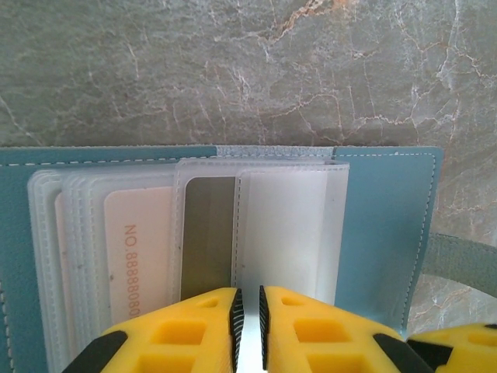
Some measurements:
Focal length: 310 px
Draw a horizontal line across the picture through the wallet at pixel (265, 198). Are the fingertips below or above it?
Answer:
below
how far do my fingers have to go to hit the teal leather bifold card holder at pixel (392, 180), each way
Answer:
right: 58 millimeters, then up: 21 millimeters, then forward: 43 millimeters
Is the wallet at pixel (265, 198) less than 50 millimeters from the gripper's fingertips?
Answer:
yes
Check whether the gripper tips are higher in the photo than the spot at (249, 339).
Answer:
yes
